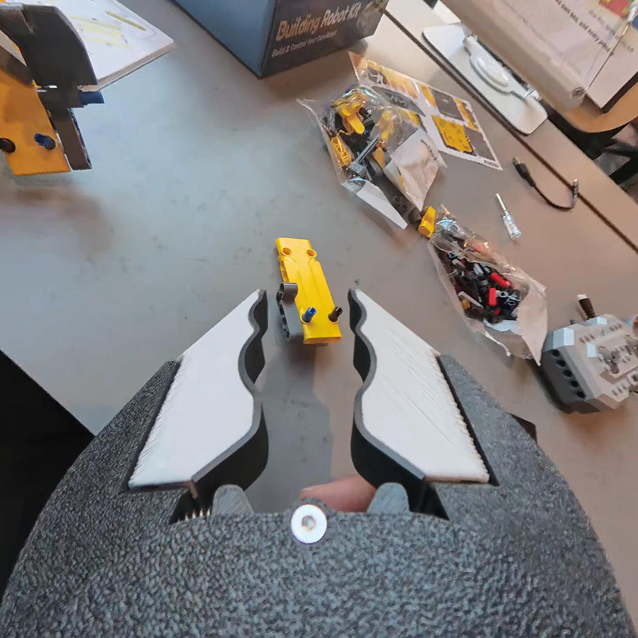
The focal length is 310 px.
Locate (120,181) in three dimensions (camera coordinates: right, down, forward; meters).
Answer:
(-0.113, -0.078, 0.174)

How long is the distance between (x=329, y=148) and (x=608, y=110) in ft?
1.280

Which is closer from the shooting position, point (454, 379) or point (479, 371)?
point (454, 379)

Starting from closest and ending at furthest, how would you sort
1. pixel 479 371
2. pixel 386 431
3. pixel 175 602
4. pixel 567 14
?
1. pixel 175 602
2. pixel 386 431
3. pixel 479 371
4. pixel 567 14

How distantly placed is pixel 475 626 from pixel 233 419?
0.181 feet

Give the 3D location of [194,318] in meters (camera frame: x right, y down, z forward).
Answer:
(-0.065, 0.000, 0.159)

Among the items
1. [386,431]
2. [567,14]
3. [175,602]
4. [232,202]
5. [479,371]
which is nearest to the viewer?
[175,602]

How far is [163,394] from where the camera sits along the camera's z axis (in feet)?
0.261

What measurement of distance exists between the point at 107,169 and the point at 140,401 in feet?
0.530

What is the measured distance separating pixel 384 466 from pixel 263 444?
29mm

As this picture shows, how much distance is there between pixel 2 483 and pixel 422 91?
0.542 m

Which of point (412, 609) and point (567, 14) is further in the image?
point (567, 14)

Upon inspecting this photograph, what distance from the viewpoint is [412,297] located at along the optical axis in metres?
0.232

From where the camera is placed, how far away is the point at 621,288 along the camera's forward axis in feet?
1.263

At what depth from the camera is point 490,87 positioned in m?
0.492

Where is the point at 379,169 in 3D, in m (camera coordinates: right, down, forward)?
(0.051, -0.127, 0.269)

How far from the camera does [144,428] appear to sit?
0.231 ft

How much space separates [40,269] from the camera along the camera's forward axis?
0.139 metres

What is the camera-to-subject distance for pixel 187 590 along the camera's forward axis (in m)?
0.043

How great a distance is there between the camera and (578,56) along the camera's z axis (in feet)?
1.251

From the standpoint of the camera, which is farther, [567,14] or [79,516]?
[567,14]

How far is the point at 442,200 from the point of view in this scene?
0.306 meters

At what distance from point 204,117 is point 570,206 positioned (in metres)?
0.461
